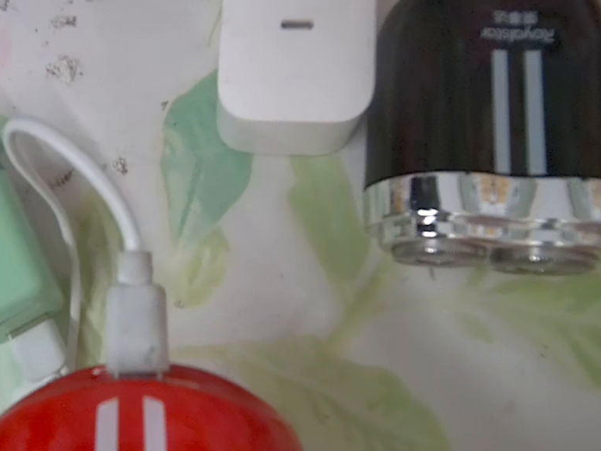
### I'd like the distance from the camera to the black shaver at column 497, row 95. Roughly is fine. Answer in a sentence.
The scene depth at the black shaver at column 497, row 95 is 140 mm.

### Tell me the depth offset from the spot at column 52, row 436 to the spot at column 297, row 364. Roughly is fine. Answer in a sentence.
Compared with the spot at column 52, row 436, the spot at column 297, row 364 is farther from the lens by 89 mm.

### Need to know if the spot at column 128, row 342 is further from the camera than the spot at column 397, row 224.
No

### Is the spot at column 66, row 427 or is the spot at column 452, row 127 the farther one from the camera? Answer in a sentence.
Given the spot at column 66, row 427 and the spot at column 452, row 127, the farther one from the lens is the spot at column 452, row 127.

